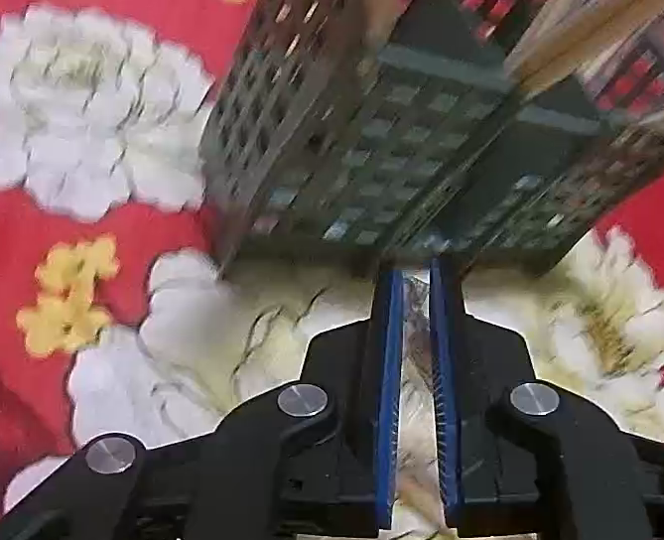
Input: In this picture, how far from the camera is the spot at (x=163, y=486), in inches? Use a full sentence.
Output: Along the camera's viewing axis, the spot at (x=163, y=486) is 2.9 in out.
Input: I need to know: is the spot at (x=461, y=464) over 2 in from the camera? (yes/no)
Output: Yes
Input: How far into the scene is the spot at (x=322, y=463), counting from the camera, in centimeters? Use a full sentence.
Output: The camera sees the spot at (x=322, y=463) at a depth of 7.7 cm.
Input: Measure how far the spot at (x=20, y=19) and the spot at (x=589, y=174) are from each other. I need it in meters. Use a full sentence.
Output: Taking depth into account, the spot at (x=20, y=19) and the spot at (x=589, y=174) are 0.252 m apart.
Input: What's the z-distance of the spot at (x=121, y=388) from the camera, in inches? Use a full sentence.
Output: The estimated depth of the spot at (x=121, y=388) from the camera is 6.9 in.
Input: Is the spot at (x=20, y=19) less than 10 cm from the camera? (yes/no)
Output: No
